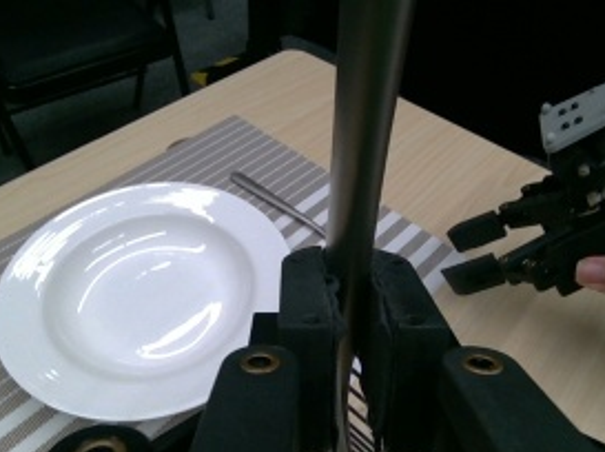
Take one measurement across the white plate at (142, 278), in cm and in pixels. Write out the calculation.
Physical span ≈ 20.6 cm
Opposite edges: (51, 404), (216, 190)
Span in the image = sqrt((216 - 51)^2 + (404 - 190)^2) = 270 px
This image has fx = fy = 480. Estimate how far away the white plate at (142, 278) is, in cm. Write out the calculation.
Distance from the camera = focal length * physical span / span in the image = 480 * 20.6 / 270 = 36.6 cm
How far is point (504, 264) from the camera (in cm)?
31.6
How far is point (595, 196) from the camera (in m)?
0.29
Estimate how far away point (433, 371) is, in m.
0.08
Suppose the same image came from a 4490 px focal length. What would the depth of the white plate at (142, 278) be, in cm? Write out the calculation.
Distance from the camera = focal length * physical span / span in the image = 4490 * 20.6 / 270 = 342.6 cm
